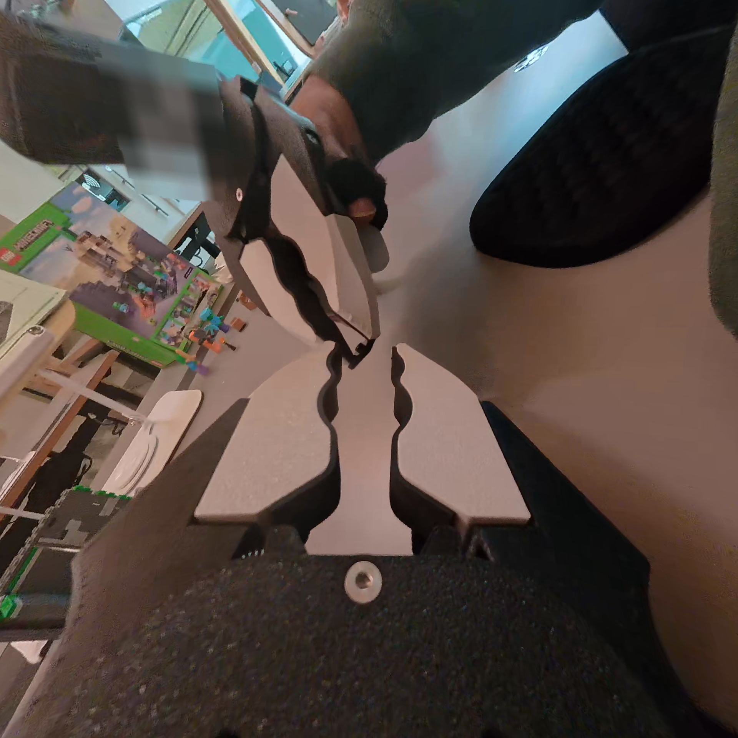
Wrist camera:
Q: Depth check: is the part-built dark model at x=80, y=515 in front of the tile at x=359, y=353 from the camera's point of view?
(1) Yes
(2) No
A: 2
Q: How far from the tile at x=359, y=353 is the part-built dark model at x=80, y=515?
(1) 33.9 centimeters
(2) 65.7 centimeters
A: 1
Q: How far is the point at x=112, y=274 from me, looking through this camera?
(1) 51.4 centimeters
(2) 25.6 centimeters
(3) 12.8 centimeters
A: 1
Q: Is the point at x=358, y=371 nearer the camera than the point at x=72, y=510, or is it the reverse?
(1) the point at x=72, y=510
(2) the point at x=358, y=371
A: 2
